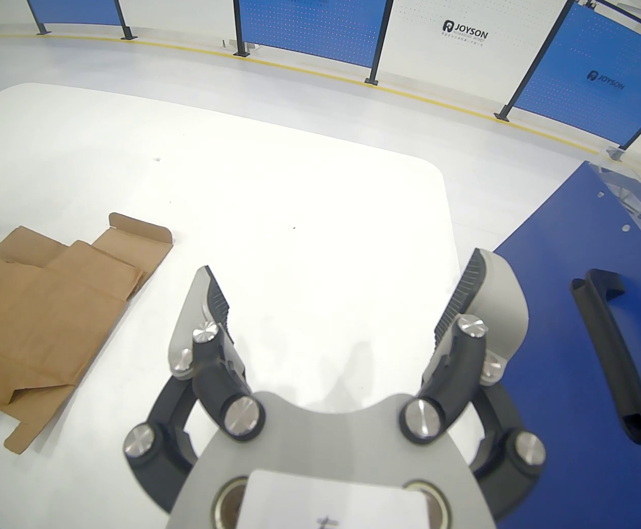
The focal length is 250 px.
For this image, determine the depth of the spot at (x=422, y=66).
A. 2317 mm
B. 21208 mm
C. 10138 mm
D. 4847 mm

A. 2317 mm

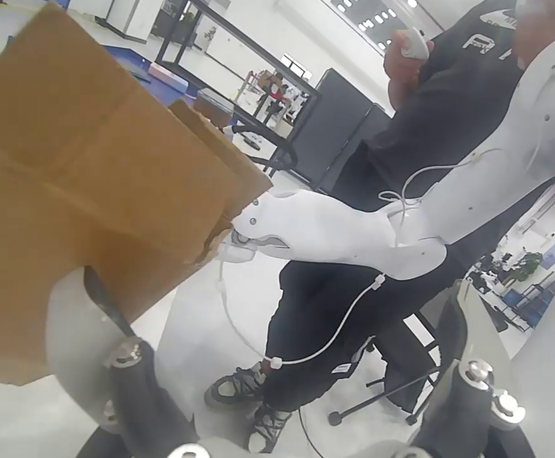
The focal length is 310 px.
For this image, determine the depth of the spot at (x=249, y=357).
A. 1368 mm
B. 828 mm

A. 1368 mm

